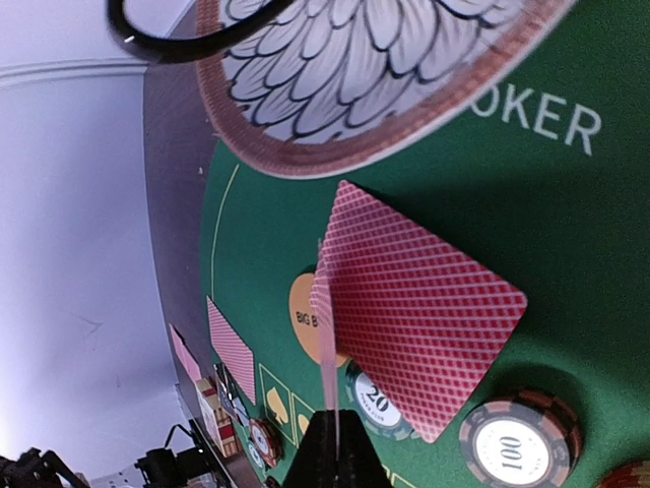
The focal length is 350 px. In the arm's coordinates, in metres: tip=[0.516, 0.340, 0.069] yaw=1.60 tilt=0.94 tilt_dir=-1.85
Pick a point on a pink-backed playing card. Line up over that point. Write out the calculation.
Pink-backed playing card: at (428, 317)
Spot straight below the gripper: (409, 386)
Gap right in the image ≈ 0.002 m
Gap up in the image ≈ 0.026 m
Image right, in the arm's axes = (cos(yaw), sin(yaw)) = (cos(1.60), sin(1.60)) = (-0.029, 1.000)
Image up, in the arm's axes = (-sin(yaw), cos(yaw)) = (-1.000, -0.029)
Move = gap right · image right + gap up · image up = 0.002 · (-0.029, 1.000) + 0.026 · (-1.000, -0.029) = (-0.026, 0.001) m
New position = tip + move = (0.516, 0.340) + (-0.026, 0.001) = (0.490, 0.341) m
Length of the move = √((-0.026)² + 0.001²) = 0.026 m
Lined up to begin with (within 0.02 m)? 0.026 ≥ 0.02, so no
